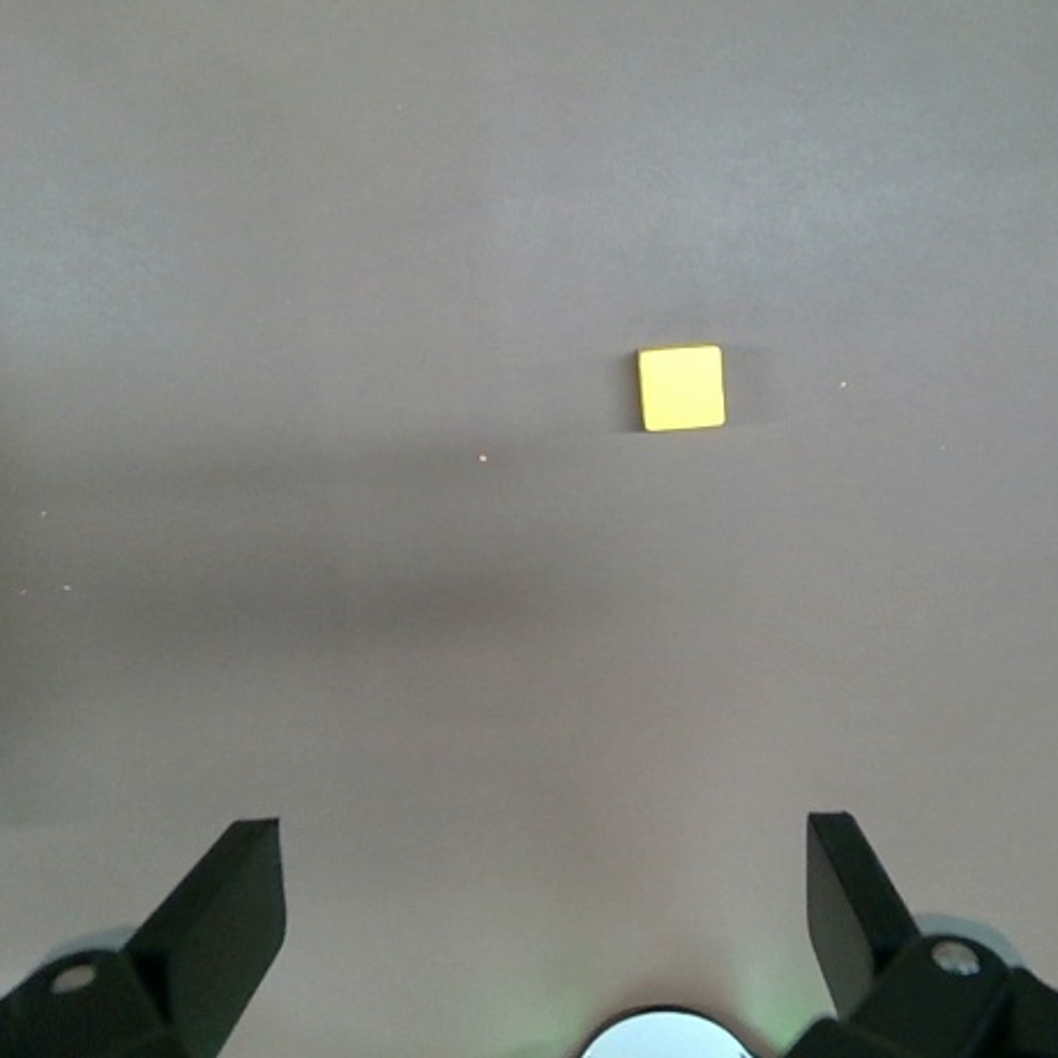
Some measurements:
(1) Any idea how wide the yellow block is? Tell me briefly.
Solution: The yellow block has a width of 5.0 cm.
